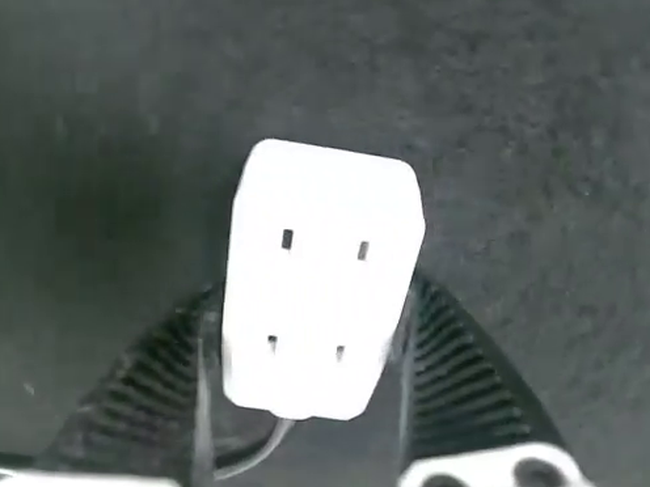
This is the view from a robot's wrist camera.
Question: What's the distance to point x=497, y=414 from the camera position in millimeters? Leave out the unit.
Answer: 86

Question: Estimate the camera's range to the white outlet socket at x=319, y=283. Give it in millimeters. Leave out the unit.
Answer: 101

Question: Estimate how far from the lens point x=232, y=50 is. Give it in millimeters. Leave out the unit.
Answer: 96

Question: Taking depth into account, what's the distance between the white outlet socket at x=319, y=283 and point x=497, y=414 in millimeters? Leave out the unit.
Answer: 35

Question: What depth does the camera see point x=212, y=295 at in millimeters? Leave out the unit.
Answer: 115

Question: Depth of point x=210, y=295 minus depth of point x=294, y=220 in millimeters? Leave out the unit.
Answer: 21

